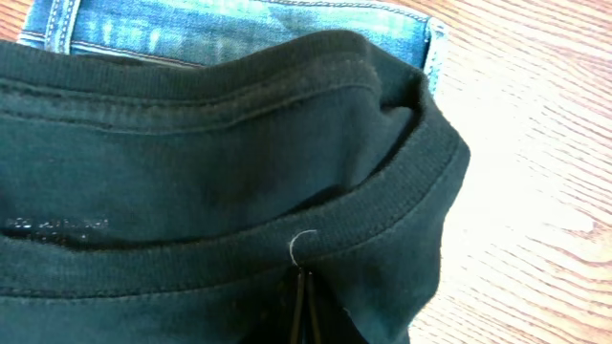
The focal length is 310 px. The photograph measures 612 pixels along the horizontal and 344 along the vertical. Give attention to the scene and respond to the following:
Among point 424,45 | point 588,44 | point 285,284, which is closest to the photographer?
point 285,284

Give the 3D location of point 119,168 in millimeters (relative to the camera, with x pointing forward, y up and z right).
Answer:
(96, 1, -59)

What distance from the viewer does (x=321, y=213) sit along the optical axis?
9.4 cm

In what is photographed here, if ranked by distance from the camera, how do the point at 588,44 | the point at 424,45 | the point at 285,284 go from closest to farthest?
the point at 285,284
the point at 424,45
the point at 588,44

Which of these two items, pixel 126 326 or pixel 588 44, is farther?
pixel 588 44

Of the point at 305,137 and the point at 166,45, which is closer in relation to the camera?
the point at 305,137

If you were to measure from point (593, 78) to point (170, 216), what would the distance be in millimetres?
241

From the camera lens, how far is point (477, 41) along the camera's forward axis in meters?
0.187

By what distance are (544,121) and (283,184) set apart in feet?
0.590

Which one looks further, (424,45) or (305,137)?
(424,45)

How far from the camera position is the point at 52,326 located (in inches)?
3.42

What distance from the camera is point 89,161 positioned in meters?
0.095

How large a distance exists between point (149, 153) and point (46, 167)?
3.1cm

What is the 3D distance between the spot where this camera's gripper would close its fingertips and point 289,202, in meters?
0.025

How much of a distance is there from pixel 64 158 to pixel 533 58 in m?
0.238

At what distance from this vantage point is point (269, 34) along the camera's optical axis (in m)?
0.127

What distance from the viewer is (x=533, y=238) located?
0.193 meters

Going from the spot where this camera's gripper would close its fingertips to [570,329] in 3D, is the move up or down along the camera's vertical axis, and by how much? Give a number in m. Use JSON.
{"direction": "down", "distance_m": 0.065}

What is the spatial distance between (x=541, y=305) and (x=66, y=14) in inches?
11.71

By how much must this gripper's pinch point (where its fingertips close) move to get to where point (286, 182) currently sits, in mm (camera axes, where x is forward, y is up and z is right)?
(3, 31, -5)

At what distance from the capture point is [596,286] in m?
0.192

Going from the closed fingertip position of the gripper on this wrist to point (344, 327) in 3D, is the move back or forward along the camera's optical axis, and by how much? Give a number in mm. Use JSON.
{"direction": "back", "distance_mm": 36}

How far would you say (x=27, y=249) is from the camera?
0.086 m

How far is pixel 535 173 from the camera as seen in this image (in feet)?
0.623

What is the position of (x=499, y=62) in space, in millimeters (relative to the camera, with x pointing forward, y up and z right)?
(187, 67, 117)

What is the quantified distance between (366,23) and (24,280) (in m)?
0.140

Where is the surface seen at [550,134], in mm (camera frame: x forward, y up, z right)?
(188, 24, 149)
